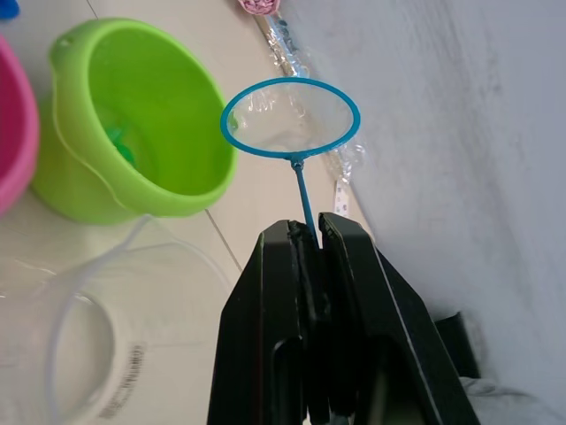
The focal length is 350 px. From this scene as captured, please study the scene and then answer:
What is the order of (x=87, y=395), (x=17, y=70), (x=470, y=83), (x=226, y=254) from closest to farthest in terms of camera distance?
(x=17, y=70)
(x=87, y=395)
(x=226, y=254)
(x=470, y=83)

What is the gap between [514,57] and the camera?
0.499 metres

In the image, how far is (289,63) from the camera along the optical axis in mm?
568

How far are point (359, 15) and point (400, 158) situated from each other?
256mm

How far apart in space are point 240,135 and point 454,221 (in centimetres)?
60.2

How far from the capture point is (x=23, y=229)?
207 millimetres

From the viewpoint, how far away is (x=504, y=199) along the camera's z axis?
0.601 m

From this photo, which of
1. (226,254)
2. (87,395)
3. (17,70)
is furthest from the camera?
(226,254)

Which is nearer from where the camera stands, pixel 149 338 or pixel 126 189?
pixel 126 189

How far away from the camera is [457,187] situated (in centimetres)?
63.4

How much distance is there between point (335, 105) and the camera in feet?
0.654

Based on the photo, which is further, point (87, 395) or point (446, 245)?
point (446, 245)

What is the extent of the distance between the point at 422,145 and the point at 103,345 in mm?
576

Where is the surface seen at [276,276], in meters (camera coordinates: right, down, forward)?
(-0.001, 0.013, 0.065)

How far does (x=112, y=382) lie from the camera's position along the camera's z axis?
234 millimetres

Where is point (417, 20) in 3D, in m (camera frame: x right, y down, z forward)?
(0.212, -0.296, 0.540)

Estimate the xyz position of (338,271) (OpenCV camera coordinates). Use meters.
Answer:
(0.011, 0.012, 0.067)

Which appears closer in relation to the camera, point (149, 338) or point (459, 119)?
point (149, 338)

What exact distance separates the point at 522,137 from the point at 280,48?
410 mm

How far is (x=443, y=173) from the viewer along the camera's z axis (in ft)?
2.071

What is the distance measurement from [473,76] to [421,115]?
9.7 centimetres

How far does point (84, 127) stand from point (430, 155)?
590 millimetres

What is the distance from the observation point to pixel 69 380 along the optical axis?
21.1cm
